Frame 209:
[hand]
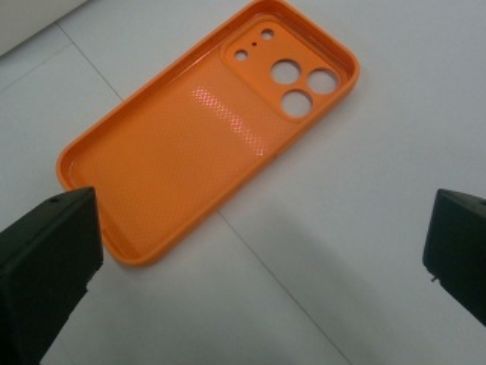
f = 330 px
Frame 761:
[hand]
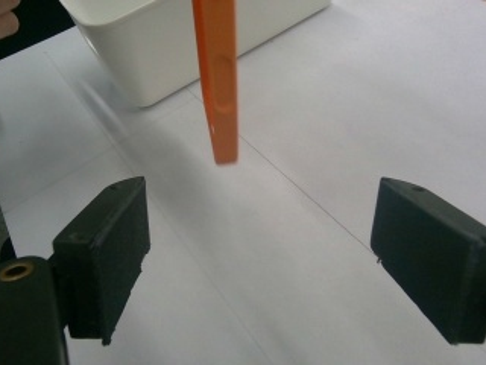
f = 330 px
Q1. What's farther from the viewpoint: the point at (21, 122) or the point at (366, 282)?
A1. The point at (21, 122)

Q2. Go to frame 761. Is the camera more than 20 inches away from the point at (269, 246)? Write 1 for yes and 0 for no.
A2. 0

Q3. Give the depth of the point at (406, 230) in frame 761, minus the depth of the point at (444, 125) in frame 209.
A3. -3.2 inches

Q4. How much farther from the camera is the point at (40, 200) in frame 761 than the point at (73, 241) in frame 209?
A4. 7.8 inches

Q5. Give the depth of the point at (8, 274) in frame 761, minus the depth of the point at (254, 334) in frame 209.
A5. -3.2 inches

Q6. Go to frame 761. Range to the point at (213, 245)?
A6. 9.2 inches

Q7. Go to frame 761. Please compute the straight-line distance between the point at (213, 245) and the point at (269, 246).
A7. 1.6 inches

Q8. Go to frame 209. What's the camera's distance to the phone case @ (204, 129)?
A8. 6.8 inches

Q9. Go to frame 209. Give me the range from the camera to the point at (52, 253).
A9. 2.7 inches

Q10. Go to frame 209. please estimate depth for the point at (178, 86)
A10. 7.1 inches

